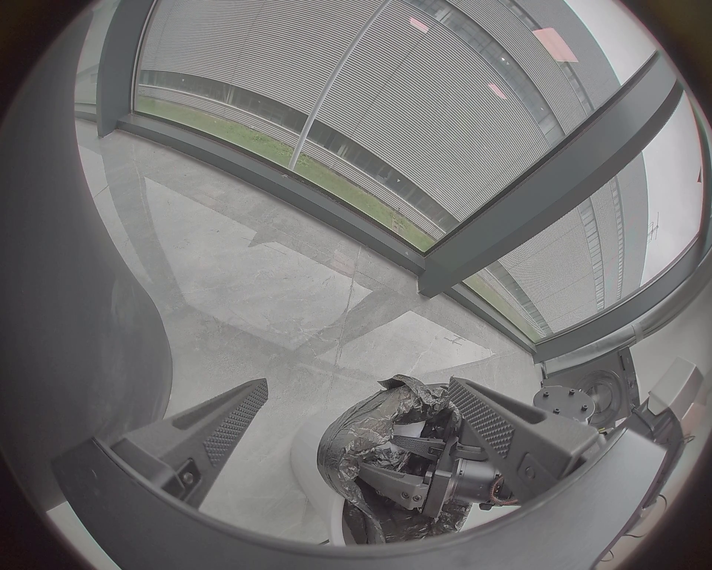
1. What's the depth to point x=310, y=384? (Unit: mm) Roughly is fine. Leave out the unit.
359
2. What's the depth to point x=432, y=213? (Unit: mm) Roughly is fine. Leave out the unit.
668
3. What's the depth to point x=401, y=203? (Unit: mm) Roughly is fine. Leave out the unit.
669
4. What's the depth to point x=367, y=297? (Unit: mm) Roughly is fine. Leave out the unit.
548
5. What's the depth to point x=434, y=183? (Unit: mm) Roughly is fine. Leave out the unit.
574
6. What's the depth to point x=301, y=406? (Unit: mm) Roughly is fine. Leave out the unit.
330
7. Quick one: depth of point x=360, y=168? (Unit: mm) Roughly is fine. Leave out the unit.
598
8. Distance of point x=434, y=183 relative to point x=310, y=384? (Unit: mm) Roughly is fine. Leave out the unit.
682
